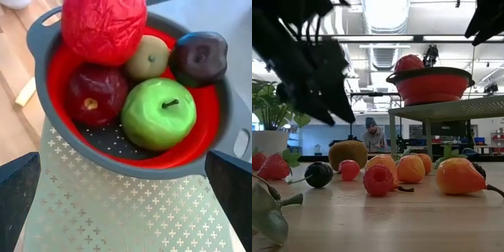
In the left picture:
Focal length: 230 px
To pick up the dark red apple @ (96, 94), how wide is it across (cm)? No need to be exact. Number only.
6
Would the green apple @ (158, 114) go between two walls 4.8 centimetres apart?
Nope.
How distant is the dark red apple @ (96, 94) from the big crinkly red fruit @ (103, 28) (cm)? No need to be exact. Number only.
6
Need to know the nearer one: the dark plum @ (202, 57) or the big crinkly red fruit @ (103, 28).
big crinkly red fruit
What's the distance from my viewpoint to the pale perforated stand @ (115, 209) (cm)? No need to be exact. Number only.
24
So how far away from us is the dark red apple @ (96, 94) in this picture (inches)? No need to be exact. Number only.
9
